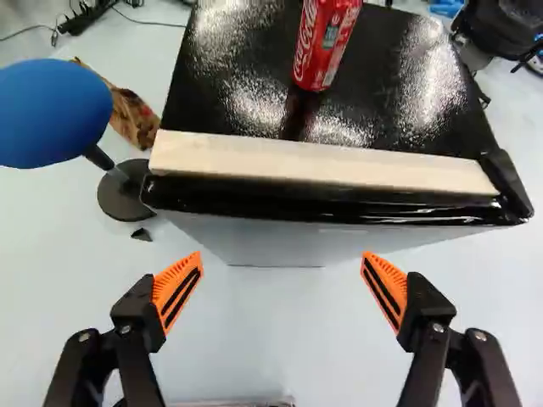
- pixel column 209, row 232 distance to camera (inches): 12.2
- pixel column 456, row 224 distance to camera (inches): 10.2
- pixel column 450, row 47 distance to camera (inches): 14.4
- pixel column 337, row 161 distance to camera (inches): 9.6
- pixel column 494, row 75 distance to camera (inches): 69.4
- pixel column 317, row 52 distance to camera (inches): 8.9
